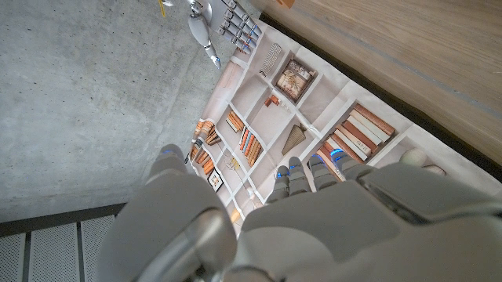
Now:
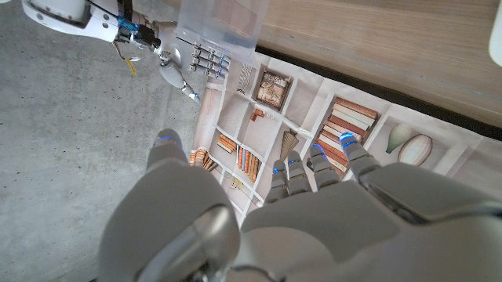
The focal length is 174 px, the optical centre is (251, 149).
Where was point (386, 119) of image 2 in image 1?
[402, 139]
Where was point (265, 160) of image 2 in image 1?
[268, 148]
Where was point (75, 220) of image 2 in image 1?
[76, 148]
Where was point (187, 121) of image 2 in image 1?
[204, 90]
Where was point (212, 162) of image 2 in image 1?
[216, 136]
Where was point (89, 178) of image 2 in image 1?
[98, 112]
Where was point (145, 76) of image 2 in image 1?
[174, 30]
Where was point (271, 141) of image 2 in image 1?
[278, 131]
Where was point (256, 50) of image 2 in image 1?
[288, 34]
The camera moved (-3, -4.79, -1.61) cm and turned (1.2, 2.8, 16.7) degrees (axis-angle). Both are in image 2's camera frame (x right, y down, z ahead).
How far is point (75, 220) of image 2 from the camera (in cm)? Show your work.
Same point in image 1: (76, 148)
Lens distortion: small, but non-square pixels can throw off triangulation
Depth ~ 88.3 cm
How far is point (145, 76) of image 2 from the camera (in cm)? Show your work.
Same point in image 1: (174, 30)
Lens distortion: small, but non-square pixels can throw off triangulation
Depth ~ 81.8 cm
